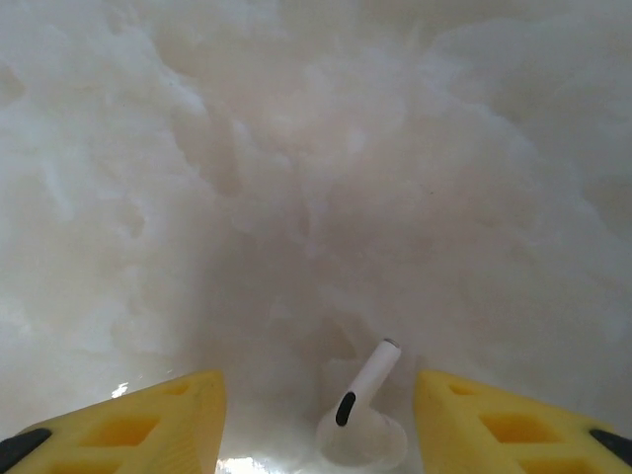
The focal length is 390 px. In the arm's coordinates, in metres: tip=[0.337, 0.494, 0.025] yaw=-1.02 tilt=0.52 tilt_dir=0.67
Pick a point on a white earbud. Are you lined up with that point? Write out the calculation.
White earbud: pixel (360, 421)
Going straight down, the gripper lands at: (321, 374)
Gap right in the picture ≈ 0.010 m
Gap up in the picture ≈ -0.012 m
Picture right, in the arm's axes = (cos(yaw), sin(yaw)) = (cos(-1.02), sin(-1.02)) = (0.523, -0.852)
Picture up, in the arm's axes = (-sin(yaw), cos(yaw)) = (0.852, 0.523)
Move = gap right * picture right + gap up * picture up = 0.010 * (0.523, -0.852) + (-0.012) * (0.852, 0.523) = (-0.005, -0.015) m
New position = tip + move = (0.337, 0.494) + (-0.005, -0.015) = (0.332, 0.479) m
Length of the move = sqrt((-0.005)^2 + (-0.015)^2) = 0.016 m
Lined up (within 0.02 m)? 0.016 < 0.02, so yes
